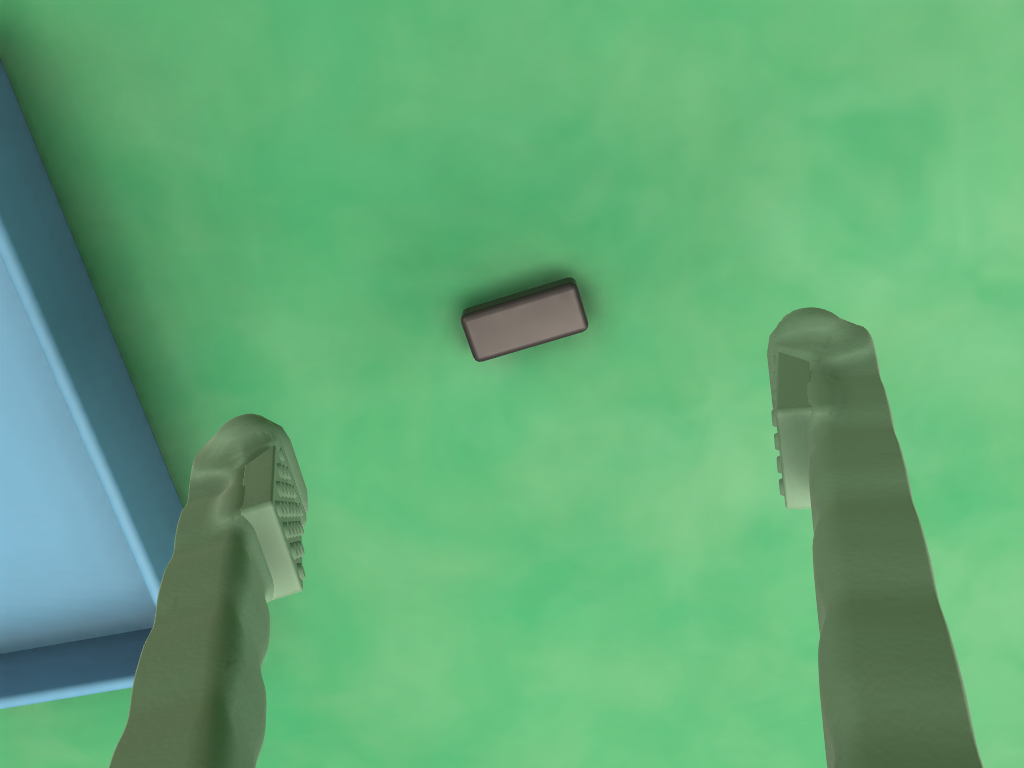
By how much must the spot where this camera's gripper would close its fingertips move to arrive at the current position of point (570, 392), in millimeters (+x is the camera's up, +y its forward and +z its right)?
(4, 62, 13)

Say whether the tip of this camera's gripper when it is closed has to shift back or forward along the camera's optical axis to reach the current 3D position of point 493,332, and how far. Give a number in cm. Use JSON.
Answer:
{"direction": "forward", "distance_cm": 4.6}

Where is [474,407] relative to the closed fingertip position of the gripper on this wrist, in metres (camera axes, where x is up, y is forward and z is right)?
(0.000, 0.064, -0.014)

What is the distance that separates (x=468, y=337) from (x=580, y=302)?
0.031 m

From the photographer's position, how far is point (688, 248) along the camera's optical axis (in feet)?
0.720

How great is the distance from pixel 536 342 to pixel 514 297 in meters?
0.013

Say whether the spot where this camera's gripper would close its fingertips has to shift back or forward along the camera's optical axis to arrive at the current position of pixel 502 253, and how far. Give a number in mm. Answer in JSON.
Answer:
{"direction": "forward", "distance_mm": 47}

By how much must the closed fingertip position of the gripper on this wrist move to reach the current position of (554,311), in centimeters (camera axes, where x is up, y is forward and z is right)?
(2.5, 4.4, 0.8)

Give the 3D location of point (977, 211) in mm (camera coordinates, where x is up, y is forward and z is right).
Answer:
(44, 214, 119)

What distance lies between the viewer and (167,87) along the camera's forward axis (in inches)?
8.15

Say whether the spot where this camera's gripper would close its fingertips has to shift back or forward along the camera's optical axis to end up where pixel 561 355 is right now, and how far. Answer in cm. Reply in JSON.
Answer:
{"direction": "forward", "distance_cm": 5.8}

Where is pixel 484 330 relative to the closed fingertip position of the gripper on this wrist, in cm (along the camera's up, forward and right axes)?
(2.1, 4.6, -1.1)

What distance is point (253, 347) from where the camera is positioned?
232mm

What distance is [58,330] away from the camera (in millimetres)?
206

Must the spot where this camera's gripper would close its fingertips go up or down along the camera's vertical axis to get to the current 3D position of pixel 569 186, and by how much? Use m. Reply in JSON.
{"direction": "up", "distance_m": 0.057}

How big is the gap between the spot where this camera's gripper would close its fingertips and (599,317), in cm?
6.2

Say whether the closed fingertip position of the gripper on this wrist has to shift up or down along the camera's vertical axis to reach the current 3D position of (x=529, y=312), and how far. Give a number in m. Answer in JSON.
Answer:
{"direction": "up", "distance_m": 0.025}

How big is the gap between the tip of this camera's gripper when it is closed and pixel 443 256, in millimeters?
66

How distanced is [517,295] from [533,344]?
1.4 cm

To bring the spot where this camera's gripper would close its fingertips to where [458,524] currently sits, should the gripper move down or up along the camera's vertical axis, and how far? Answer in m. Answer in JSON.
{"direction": "down", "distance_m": 0.036}
